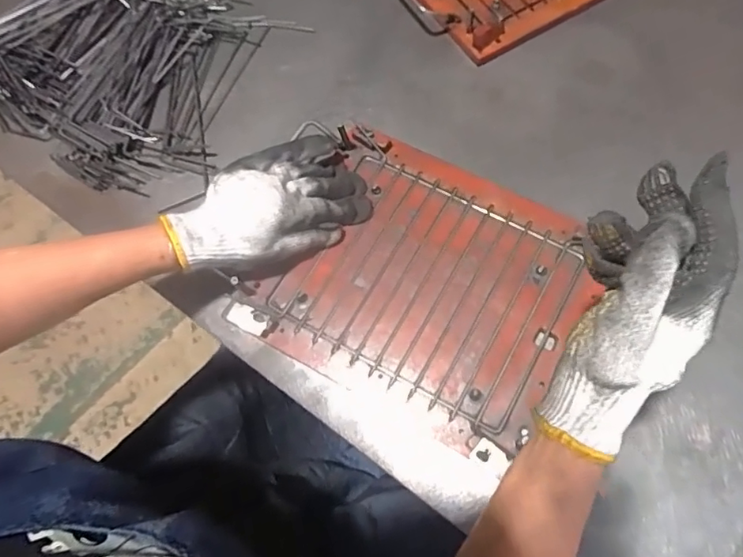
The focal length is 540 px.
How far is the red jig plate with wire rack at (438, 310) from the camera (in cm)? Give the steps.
Edges: (233, 300), (522, 434)
Real size ≈ 29.9 cm
Apparent size = √((522 − 233)² + (434 − 300)²) = 319 px
Distance = focal length × real size / apparent size = 540 × 29.9 / 319 = 50.6 cm
